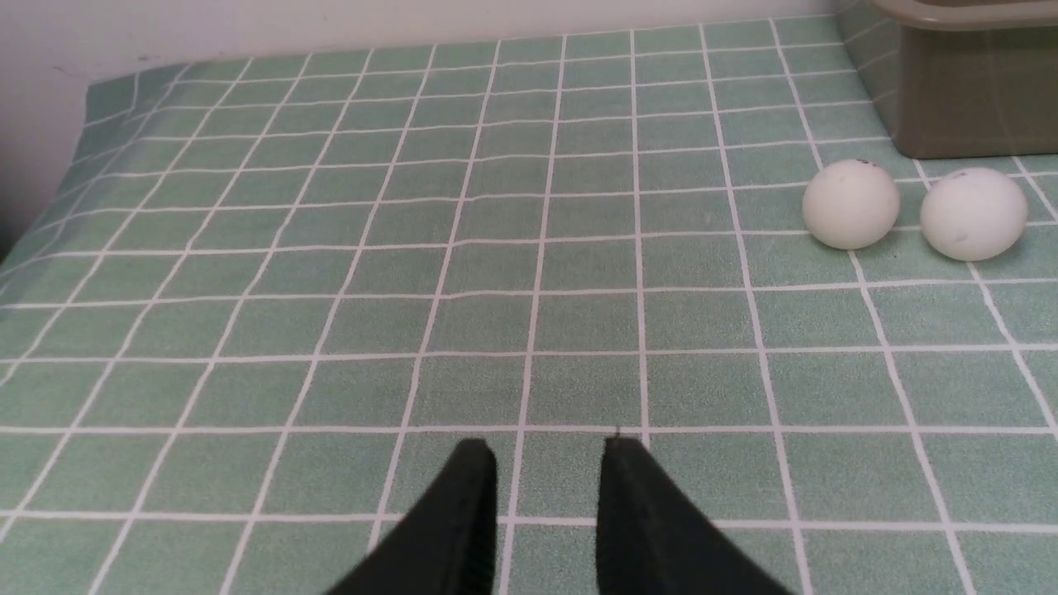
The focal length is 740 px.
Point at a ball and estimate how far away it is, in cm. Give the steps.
Pixel: (975, 205)
Opposite edges: (974, 168), (974, 260)
Apparent span = 260 - 168 = 92 px
Physical span: about 3.9 cm
Depth = focal length * physical span / apparent span = 740 * 3.9 / 92 = 31.4 cm
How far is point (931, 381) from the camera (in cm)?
28.6
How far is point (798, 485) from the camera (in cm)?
26.0
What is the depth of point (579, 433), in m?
0.29
